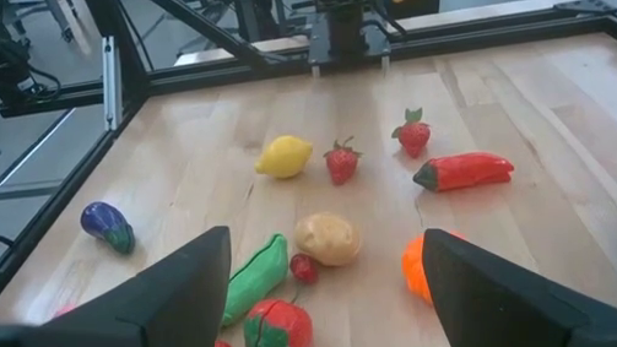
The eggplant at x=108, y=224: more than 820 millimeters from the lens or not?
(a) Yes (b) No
b

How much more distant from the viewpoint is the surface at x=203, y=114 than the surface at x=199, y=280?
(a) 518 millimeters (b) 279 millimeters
a

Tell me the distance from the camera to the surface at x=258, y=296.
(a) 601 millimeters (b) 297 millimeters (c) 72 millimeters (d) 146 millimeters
b

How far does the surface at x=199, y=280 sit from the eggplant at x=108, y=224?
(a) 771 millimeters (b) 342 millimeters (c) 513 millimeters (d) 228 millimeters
b

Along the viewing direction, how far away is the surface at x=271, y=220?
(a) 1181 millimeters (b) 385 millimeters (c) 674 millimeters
b

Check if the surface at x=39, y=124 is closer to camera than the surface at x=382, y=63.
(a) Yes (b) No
b

